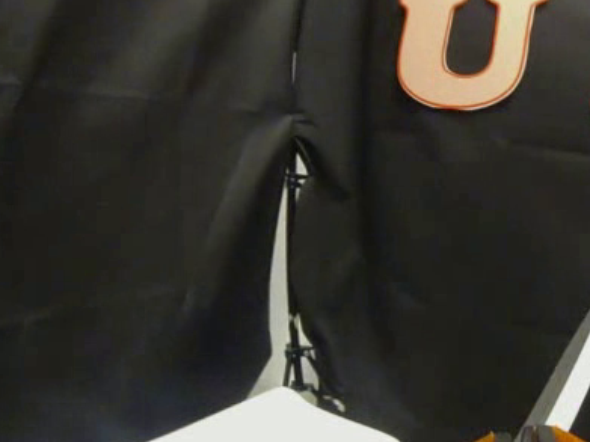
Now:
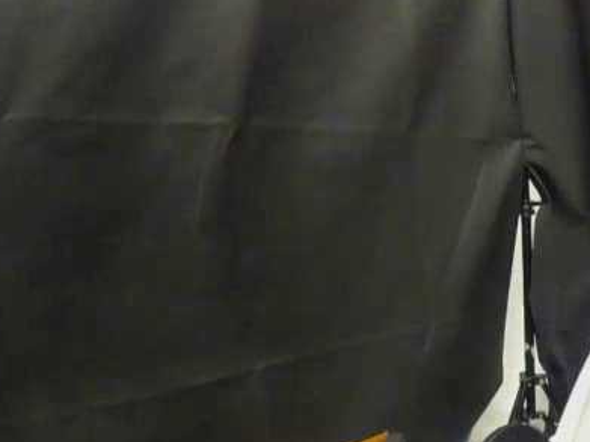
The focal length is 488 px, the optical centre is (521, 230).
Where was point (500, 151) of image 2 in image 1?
[270, 124]
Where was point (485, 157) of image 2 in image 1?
[253, 129]
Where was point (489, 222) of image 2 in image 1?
[251, 192]
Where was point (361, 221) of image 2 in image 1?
[129, 183]
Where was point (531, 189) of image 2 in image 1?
[298, 162]
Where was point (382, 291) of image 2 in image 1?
[144, 253]
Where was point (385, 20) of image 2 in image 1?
out of view
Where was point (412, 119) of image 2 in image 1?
[186, 89]
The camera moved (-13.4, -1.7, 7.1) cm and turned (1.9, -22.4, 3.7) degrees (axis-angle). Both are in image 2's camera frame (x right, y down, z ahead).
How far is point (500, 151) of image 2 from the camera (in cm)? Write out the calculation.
In image 1: (270, 124)
Lens distortion: too large to triangulate
Depth ≈ 109.3 cm
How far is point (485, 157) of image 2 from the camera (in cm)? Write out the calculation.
In image 1: (253, 129)
Lens distortion: too large to triangulate
Depth ≈ 106.4 cm
